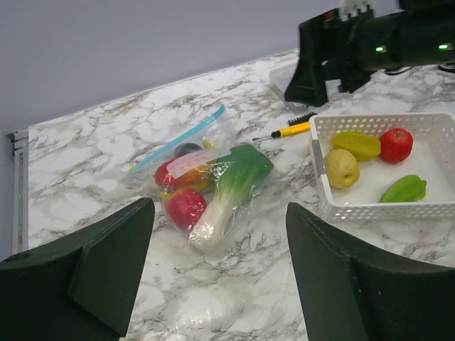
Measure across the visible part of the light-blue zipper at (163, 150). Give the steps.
Physical size ≈ 26.6 cm
Edge pixels: (126, 176), (225, 108)
Size in the image = √((225 − 126)² + (176 − 108)²) = 120 px
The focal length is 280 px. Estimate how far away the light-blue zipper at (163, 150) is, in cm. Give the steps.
Distance = focal length × physical size ÷ size in the image = 280 × 26.6 ÷ 120 = 62.1 cm
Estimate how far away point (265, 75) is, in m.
0.774
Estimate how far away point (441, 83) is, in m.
0.733
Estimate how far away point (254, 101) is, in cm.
71.6
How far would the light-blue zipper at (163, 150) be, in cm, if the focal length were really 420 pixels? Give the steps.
Distance = focal length × physical size ÷ size in the image = 420 × 26.6 ÷ 120 = 93.1 cm
